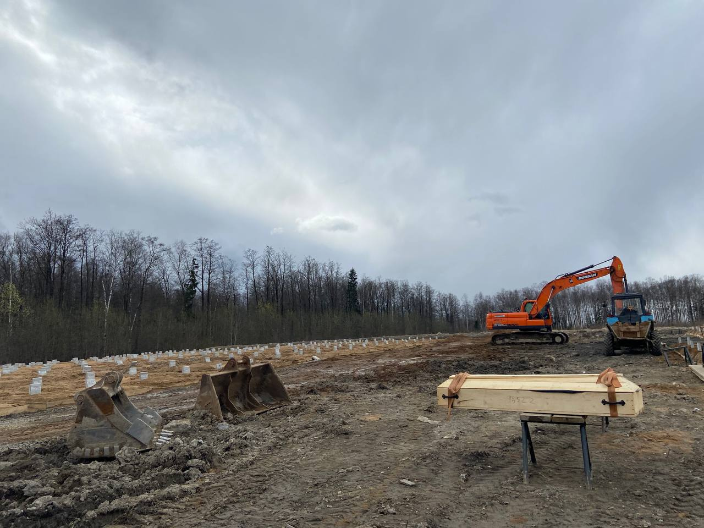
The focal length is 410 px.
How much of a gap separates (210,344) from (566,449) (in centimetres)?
4396

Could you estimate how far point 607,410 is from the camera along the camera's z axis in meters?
3.56

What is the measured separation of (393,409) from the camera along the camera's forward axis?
8.28 m

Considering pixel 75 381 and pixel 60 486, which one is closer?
pixel 60 486

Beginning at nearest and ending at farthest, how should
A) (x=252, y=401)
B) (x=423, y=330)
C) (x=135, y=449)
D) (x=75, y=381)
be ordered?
1. (x=135, y=449)
2. (x=252, y=401)
3. (x=75, y=381)
4. (x=423, y=330)

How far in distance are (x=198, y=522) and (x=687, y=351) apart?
14.8m

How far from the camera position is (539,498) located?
149 inches

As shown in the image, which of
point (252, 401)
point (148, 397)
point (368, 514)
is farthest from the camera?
point (148, 397)

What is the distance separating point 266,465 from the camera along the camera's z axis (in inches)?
207

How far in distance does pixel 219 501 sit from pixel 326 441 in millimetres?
2241

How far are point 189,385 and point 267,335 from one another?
36085 millimetres

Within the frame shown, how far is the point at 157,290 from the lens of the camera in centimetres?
5006

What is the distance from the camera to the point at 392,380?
12.5 m

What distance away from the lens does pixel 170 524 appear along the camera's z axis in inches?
145

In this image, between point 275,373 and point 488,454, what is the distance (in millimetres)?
5422

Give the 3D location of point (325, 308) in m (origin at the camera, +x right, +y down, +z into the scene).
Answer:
(-4.61, 7.75, 70.62)

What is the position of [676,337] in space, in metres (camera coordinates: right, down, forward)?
(20.59, 4.66, 25.95)

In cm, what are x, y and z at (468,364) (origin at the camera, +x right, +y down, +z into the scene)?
(448, 386, 1573)

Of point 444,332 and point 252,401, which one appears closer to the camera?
point 252,401

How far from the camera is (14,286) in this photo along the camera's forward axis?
34.2 metres

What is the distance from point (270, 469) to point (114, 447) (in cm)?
210

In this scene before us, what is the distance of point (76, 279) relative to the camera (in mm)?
46781
